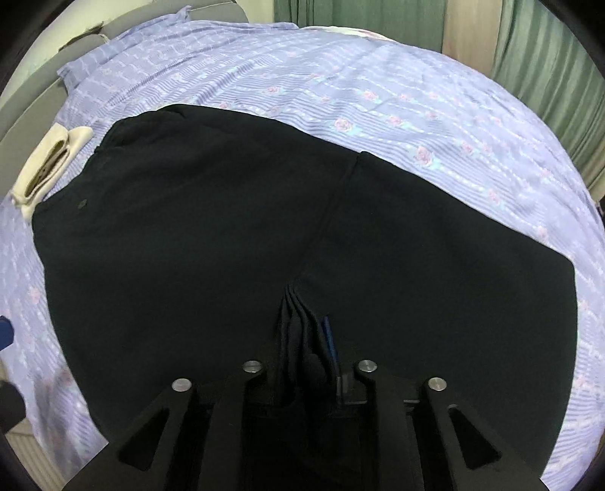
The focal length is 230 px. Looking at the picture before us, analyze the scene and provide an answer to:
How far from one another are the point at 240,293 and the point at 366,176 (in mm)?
130

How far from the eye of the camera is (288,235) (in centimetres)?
15.4

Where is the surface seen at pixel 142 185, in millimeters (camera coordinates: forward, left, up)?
(174, 154, 70)

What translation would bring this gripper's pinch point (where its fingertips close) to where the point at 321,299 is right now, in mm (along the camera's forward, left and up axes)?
(6, -8, 13)

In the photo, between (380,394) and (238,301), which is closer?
(380,394)

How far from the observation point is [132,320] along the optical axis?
125mm

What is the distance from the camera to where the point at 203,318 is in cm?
12.9

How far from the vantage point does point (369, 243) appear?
152mm

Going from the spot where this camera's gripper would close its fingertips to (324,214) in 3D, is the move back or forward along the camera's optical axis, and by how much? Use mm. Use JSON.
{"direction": "forward", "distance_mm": 32}

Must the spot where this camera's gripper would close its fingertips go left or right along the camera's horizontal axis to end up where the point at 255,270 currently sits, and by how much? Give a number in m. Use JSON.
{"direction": "left", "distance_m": 0.032}

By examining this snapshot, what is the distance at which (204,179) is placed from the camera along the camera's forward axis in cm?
17.4

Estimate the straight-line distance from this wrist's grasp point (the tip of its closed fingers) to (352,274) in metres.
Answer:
0.041

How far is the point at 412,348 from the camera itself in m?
0.125

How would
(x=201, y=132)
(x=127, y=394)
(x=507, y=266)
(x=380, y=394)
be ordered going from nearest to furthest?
1. (x=380, y=394)
2. (x=127, y=394)
3. (x=507, y=266)
4. (x=201, y=132)

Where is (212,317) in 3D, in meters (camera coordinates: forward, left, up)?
(0.129, 0.055, -0.035)

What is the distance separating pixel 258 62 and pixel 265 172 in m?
0.346

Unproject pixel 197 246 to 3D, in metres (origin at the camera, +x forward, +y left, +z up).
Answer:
(0.149, 0.074, 0.009)

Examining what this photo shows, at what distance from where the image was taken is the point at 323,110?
0.218 meters

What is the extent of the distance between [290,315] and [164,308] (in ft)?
0.275

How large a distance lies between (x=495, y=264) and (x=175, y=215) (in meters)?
0.260

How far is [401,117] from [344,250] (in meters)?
0.190

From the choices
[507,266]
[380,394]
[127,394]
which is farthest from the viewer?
[507,266]

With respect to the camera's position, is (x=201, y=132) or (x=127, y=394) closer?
(x=127, y=394)

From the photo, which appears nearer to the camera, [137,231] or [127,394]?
[127,394]

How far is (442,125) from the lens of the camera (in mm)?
220

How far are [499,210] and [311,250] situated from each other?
18.4 centimetres

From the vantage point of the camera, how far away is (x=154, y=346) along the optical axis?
119 millimetres
